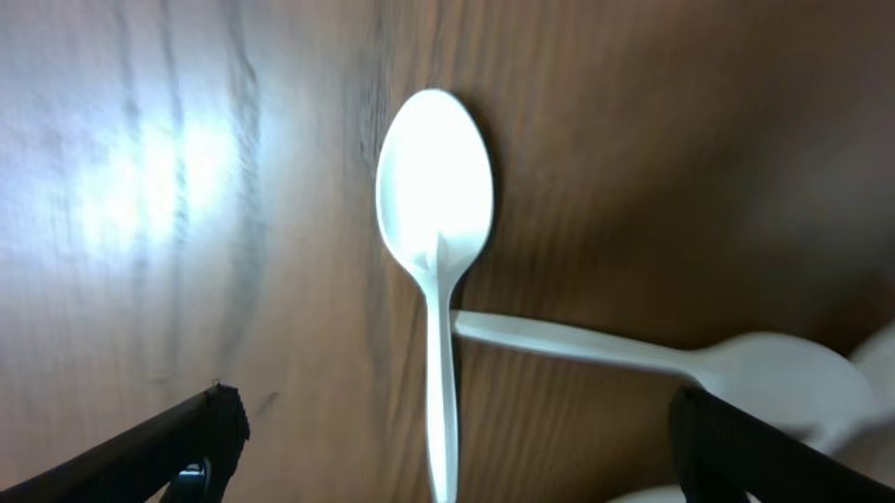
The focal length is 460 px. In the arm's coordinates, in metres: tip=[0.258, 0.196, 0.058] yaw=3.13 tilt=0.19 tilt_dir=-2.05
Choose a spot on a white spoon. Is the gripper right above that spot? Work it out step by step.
White spoon: pixel (434, 176)
Spot straight below the gripper: (432, 294)
Error right in the picture ≈ 0.001 m
Error up in the picture ≈ 0.041 m
Picture right, in the arm's axes = (cos(yaw), sin(yaw)) = (cos(3.13), sin(3.13)) = (-1.000, 0.012)
Picture up, in the arm's axes = (-sin(yaw), cos(yaw)) = (-0.012, -1.000)
Move = error right × picture right + error up × picture up = 0.001 × (-1.000, 0.012) + 0.041 × (-0.012, -1.000) = (-0.001, -0.041) m
New position = tip + move = (0.258, 0.196) + (-0.001, -0.041) = (0.257, 0.155) m
Length of the move = √((-0.001)² + (-0.041)²) = 0.041 m
Lined up (within 0.02 m)? 0.041 ≥ 0.02, so no
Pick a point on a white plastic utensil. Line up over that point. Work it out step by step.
White plastic utensil: pixel (772, 372)
Spot straight below the gripper: (432, 294)
Error right in the picture ≈ 0.131 m
Error up in the picture ≈ -0.033 m
Picture right, in the arm's axes = (cos(yaw), sin(yaw)) = (cos(3.13), sin(3.13)) = (-1.000, 0.012)
Picture up, in the arm's axes = (-sin(yaw), cos(yaw)) = (-0.012, -1.000)
Move = error right × picture right + error up × picture up = 0.131 × (-1.000, 0.012) + (-0.033) × (-0.012, -1.000) = (-0.131, 0.035) m
New position = tip + move = (0.258, 0.196) + (-0.131, 0.035) = (0.127, 0.231) m
Length of the move = √((-0.131)² + 0.035²) = 0.136 m
Lined up before moving (within 0.02 m)? 0.136 ≥ 0.02, so no
